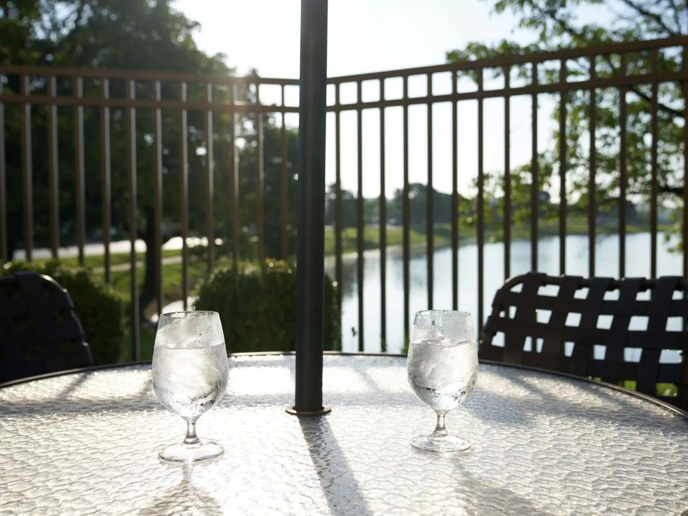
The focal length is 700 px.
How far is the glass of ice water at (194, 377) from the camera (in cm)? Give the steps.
Edges: (189, 311), (189, 461)
Real size ≈ 16.9 cm
Size in the image = 461 - 311 = 150 px
Depth = focal length * real size / size in the image = 700 * 16.9 / 150 = 78.9 cm
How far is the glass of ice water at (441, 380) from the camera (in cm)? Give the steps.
Edges: (440, 309), (440, 452)
Real size ≈ 16.7 cm
Size in the image = 452 - 309 = 143 px
Depth = focal length * real size / size in the image = 700 * 16.7 / 143 = 81.7 cm
